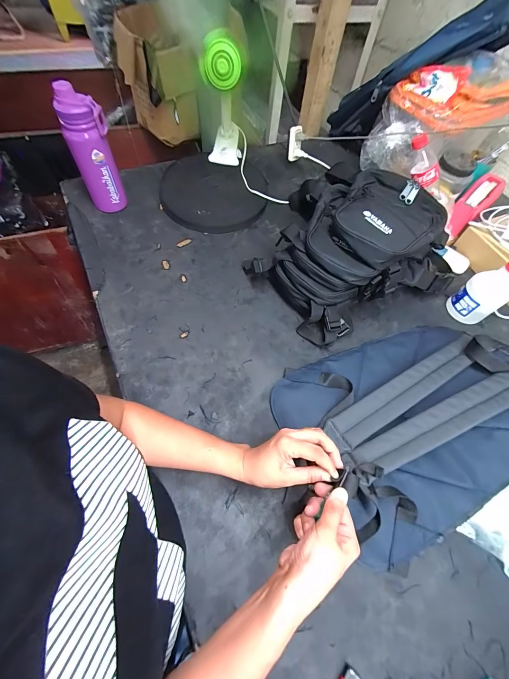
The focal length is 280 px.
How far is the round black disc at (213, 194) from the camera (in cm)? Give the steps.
Endpoints: (159, 189), (267, 189)
True size: about 28.4 cm
Size in pixels = 267 - 159 = 108 px
Distance = focal length * true size / size in pixels = 280 * 28.4 / 108 = 73.6 cm
